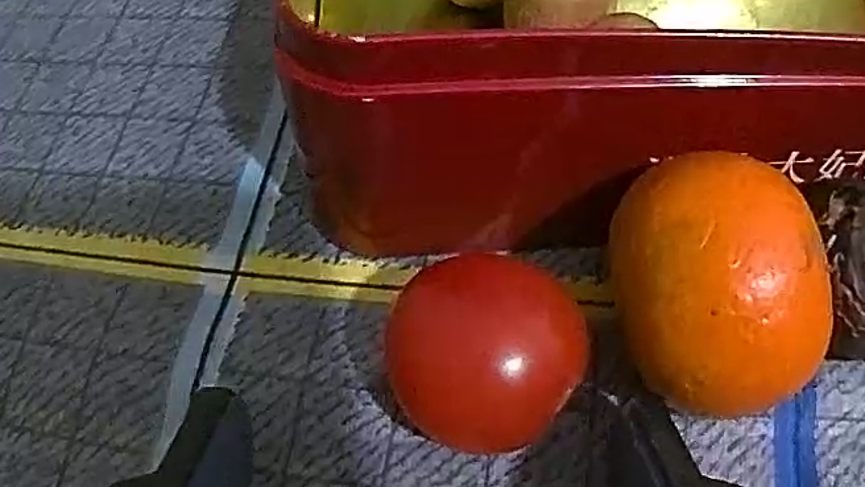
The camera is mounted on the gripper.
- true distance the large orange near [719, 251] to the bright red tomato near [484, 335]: 3.5 centimetres
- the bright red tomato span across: 2.9 centimetres
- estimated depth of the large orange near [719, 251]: 10.6 centimetres
